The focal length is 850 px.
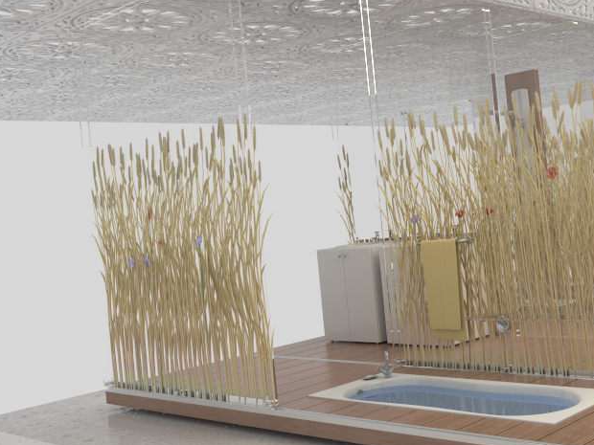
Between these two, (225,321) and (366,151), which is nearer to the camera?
(225,321)

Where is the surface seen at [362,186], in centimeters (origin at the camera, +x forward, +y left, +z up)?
(764, -59, 33)

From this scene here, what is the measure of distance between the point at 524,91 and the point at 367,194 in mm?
2798

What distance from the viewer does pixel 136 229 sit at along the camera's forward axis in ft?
19.1

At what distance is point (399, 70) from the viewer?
5645 millimetres

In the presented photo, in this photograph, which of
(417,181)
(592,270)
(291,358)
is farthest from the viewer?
(291,358)

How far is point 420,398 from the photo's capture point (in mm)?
4993

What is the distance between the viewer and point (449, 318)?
17.7 feet

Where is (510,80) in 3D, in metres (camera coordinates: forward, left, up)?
(5.02, -1.28, 0.85)

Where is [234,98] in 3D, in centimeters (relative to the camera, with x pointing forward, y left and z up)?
(497, 36, 72)

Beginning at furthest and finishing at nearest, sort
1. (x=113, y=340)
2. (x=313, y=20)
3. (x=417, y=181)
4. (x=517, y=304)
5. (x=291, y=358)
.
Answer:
(x=313, y=20) → (x=291, y=358) → (x=113, y=340) → (x=417, y=181) → (x=517, y=304)

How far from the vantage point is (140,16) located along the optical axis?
5607 mm

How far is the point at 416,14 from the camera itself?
550 centimetres

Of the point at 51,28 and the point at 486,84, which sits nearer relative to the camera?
the point at 486,84

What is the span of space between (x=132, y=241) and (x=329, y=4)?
101 inches

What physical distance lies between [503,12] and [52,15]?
11.4ft

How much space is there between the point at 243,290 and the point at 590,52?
2403mm

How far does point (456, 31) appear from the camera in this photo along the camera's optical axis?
5279 mm

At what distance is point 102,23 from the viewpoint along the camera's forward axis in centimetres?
595

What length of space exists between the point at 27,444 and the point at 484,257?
3.19 meters

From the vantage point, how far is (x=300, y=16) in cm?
721

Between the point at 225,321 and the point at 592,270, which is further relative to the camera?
the point at 225,321

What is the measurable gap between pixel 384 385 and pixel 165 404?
147cm
